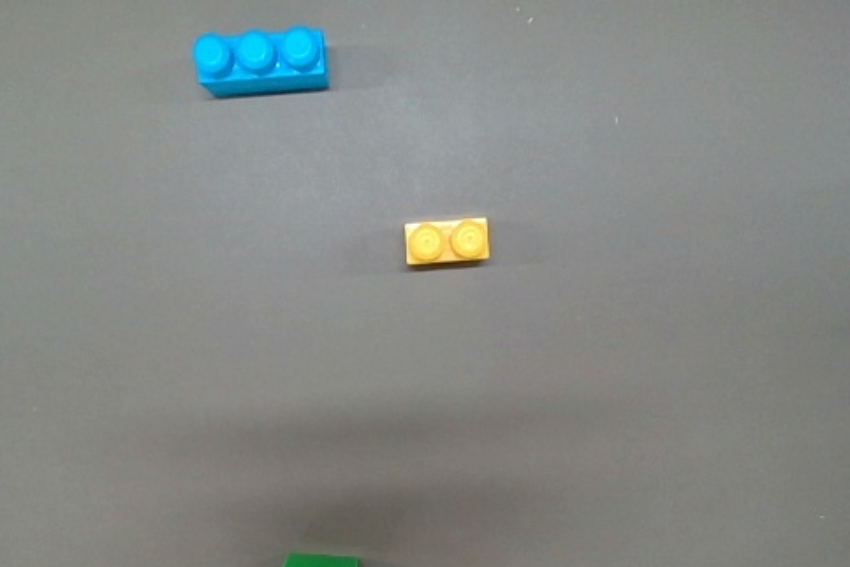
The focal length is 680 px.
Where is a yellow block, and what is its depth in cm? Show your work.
Position in the image: (460, 240)
Opposite edges: (407, 245), (488, 238)
Apparent span = sqrt((488 - 407)**2 + (245 - 238)**2) = 81 px
True span ~ 6.1 cm
Distance = focal length * true span / apparent span = 680 * 6.1 / 81 = 51.2 cm
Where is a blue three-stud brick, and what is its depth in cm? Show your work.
Position in the image: (256, 62)
Opposite edges: (196, 66), (326, 56)
Apparent span = sqrt((326 - 196)**2 + (66 - 56)**2) = 130 px
True span ~ 9.4 cm
Distance = focal length * true span / apparent span = 680 * 9.4 / 130 = 49.2 cm
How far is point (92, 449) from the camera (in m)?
0.590
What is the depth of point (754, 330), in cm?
56.0
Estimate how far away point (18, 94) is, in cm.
54.3
